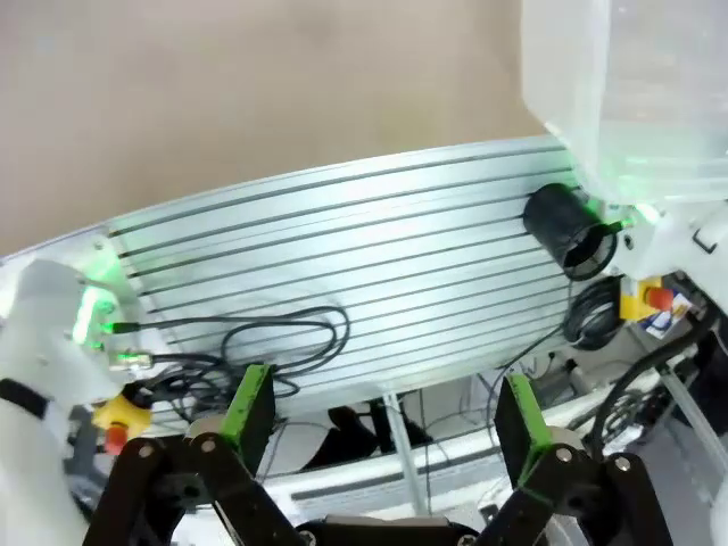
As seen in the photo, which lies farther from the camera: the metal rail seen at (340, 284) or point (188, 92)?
the metal rail seen at (340, 284)
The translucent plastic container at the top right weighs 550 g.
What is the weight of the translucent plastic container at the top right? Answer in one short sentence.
The translucent plastic container weighs 550 g.
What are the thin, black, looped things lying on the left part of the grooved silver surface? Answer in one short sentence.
They are cables.
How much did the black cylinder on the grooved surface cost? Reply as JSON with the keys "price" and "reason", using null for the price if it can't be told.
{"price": null, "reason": "The photo doesn't show what the black cylinder cost."}
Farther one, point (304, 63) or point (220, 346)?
point (220, 346)
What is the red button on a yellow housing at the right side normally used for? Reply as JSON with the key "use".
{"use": "stopping a machine quickly in an emergency"}
